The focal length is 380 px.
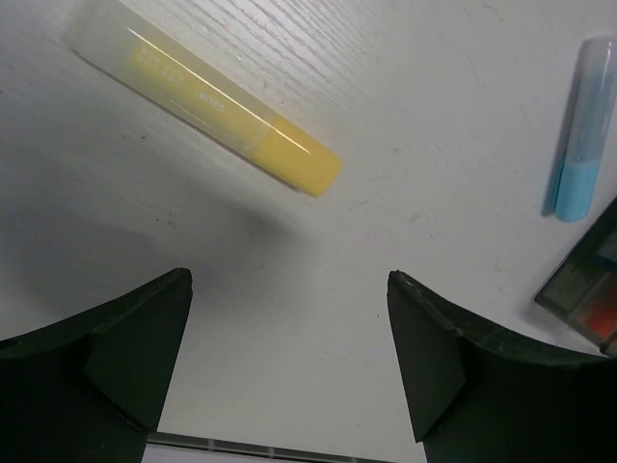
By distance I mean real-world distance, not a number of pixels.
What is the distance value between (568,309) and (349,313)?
0.230m

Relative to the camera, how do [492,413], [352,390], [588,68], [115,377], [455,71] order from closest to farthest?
[492,413]
[115,377]
[455,71]
[588,68]
[352,390]

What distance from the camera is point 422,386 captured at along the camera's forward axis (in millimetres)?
105

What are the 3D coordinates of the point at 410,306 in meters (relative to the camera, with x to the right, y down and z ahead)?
(0.034, 0.022, 0.117)

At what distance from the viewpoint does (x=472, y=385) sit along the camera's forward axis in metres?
0.075

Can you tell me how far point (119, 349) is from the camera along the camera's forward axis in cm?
9.3

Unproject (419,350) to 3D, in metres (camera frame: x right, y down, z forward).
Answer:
(0.034, 0.033, 0.108)

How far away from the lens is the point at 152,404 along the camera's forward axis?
0.114 m

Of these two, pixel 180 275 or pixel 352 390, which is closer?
pixel 180 275

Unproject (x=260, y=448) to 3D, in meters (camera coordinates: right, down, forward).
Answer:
(-0.031, 0.161, 0.284)

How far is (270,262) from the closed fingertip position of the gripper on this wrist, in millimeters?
63

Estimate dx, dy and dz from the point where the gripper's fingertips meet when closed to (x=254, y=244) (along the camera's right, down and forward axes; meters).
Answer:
(-0.019, -0.012, 0.053)

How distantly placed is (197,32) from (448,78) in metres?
0.129

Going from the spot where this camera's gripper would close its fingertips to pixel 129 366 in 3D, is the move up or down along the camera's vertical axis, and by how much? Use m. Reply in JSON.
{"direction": "down", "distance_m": 0.018}

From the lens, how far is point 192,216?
0.601 feet

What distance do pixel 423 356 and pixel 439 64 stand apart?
155mm

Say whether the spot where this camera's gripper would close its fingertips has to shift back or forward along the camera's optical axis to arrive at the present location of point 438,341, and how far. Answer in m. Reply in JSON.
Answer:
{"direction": "back", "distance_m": 0.056}

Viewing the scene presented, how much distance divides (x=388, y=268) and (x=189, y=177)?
13.8 centimetres

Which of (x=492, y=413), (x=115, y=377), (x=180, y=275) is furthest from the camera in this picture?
(x=180, y=275)

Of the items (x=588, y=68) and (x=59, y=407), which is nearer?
(x=59, y=407)

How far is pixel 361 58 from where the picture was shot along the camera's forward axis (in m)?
0.178

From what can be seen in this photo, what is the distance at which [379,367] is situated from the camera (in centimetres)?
28.9

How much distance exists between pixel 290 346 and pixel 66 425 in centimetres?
18.0

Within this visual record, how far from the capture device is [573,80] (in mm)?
229

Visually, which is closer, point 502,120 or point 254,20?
point 254,20

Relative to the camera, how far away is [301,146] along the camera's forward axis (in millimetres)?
171

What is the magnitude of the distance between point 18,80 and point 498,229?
281 millimetres
